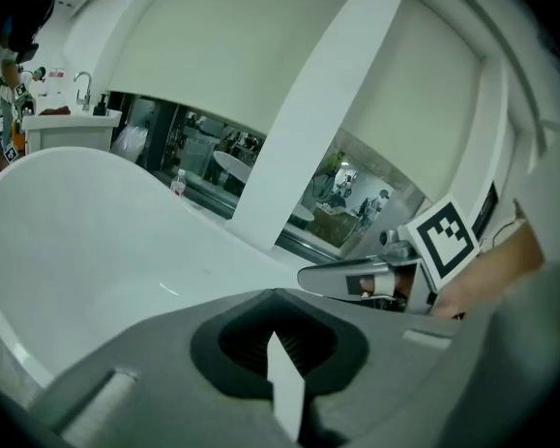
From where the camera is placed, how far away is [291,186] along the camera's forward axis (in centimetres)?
53.5

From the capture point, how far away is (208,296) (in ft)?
2.034

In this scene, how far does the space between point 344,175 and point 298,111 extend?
0.627m

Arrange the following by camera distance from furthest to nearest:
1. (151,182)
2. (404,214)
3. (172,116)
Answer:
1. (404,214)
2. (172,116)
3. (151,182)

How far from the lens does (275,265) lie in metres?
0.583

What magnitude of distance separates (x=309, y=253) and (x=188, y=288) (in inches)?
29.30

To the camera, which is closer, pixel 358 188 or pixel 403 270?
pixel 403 270

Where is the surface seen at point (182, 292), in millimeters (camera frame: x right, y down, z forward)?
(-477, 342, 596)

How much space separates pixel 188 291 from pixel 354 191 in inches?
46.53

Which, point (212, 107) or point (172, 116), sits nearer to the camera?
point (212, 107)

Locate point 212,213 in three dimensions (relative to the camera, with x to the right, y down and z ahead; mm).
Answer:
(-425, -66, 860)

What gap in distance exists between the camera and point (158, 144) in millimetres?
719

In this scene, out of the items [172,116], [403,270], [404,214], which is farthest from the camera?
[404,214]

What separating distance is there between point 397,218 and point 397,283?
1.064m

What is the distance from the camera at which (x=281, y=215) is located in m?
0.577

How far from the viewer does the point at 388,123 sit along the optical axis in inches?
20.50

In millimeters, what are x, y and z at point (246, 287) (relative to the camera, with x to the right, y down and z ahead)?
(-153, 293, 626)

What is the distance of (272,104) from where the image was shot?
1.746ft

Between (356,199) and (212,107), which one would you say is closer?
(212,107)

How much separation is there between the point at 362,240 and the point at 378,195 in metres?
0.369

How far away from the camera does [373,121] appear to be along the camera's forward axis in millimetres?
527

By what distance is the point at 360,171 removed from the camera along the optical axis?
0.906 meters

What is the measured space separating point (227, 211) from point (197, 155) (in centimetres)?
53.7
